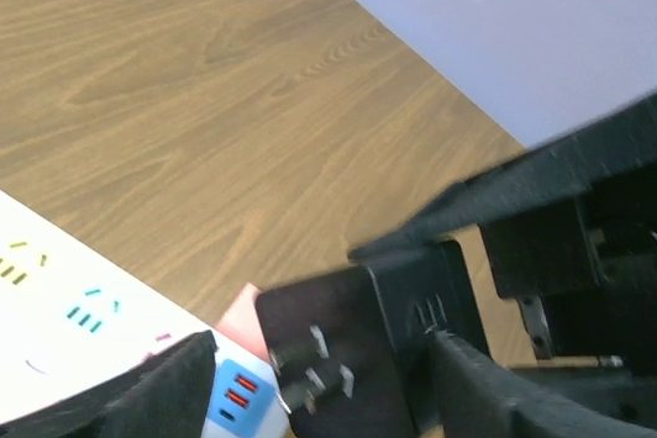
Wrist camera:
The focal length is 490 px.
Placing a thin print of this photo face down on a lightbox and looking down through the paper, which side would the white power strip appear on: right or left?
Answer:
Right.
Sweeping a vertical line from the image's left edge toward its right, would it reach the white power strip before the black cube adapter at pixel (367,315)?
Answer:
Yes.
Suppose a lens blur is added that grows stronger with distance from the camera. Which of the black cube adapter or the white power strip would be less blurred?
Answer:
The black cube adapter.
